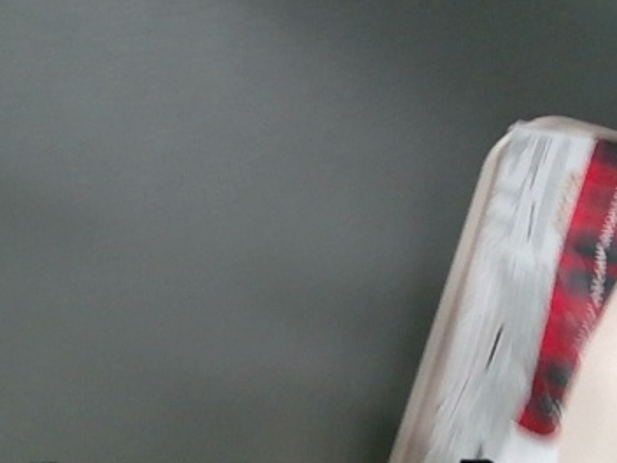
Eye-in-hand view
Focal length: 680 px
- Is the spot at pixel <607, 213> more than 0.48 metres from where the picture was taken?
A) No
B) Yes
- A
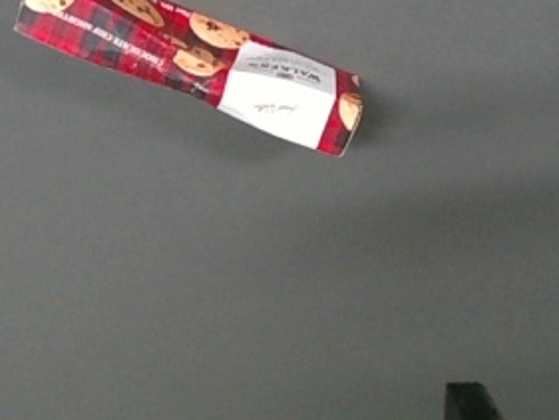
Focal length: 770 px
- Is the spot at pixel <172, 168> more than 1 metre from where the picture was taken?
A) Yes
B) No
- B
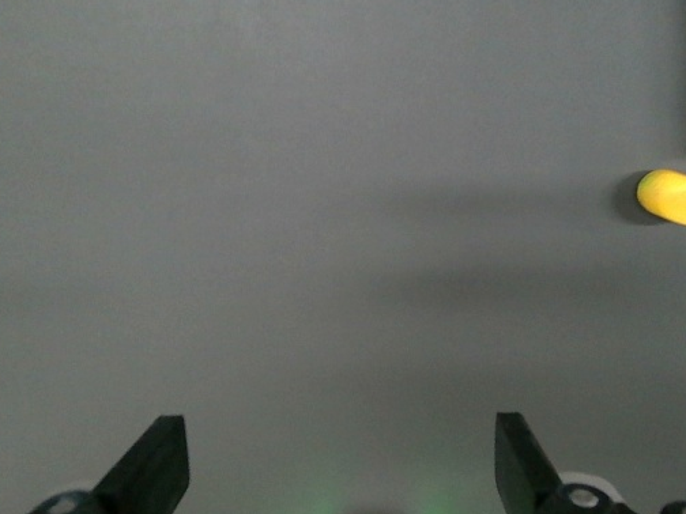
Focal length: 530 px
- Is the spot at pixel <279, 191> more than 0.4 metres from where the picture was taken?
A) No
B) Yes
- B
